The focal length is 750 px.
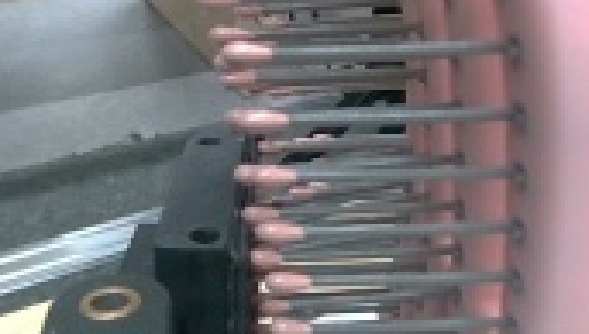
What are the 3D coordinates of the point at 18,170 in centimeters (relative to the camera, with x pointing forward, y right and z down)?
(146.3, -54.4, 0.6)

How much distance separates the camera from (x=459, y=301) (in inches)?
3.19

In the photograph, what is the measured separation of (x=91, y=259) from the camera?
131.0cm

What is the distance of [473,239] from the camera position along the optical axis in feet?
0.254

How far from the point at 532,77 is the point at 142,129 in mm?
1594

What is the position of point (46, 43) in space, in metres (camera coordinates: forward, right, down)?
(1.838, -0.618, -0.309)

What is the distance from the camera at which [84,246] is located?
4.363 ft

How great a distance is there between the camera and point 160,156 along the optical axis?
5.146ft

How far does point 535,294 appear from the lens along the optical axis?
0.239ft

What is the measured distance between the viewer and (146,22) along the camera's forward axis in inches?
78.83

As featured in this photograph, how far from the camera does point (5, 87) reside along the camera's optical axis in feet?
5.455

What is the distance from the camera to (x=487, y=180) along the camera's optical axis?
75 mm

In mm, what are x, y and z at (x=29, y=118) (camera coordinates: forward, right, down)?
(1589, -569, -104)

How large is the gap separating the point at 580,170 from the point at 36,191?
1.458 metres
